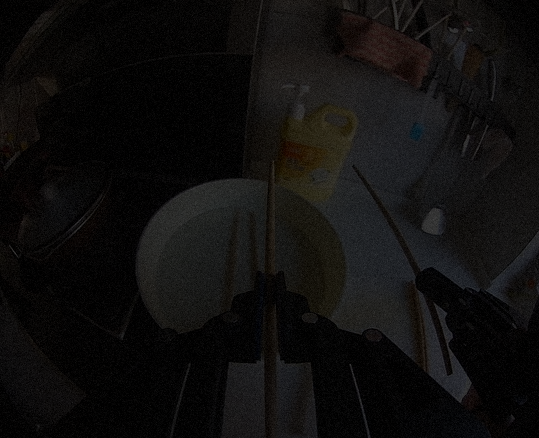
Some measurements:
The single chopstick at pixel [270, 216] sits 16.3 cm from the camera.
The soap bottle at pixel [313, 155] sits 36.9 cm from the camera.
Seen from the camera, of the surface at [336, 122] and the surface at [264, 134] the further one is the surface at [264, 134].
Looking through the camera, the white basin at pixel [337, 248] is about 29.2 cm away.
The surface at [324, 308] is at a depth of 25.5 cm.
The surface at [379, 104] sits 34.3 cm from the camera.
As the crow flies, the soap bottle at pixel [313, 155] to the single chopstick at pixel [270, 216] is 25.5 cm.
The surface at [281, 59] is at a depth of 31.1 cm.
